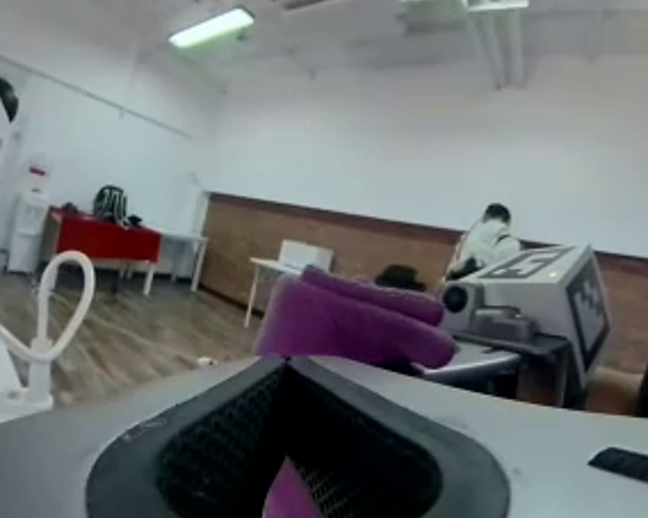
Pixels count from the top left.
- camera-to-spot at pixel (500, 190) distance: 10 feet
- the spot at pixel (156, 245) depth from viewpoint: 12 feet
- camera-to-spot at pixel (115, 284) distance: 12 feet
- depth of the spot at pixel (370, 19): 7 feet
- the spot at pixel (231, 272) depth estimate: 15 feet
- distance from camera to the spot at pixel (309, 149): 13 feet
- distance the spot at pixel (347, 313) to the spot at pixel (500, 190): 11 feet
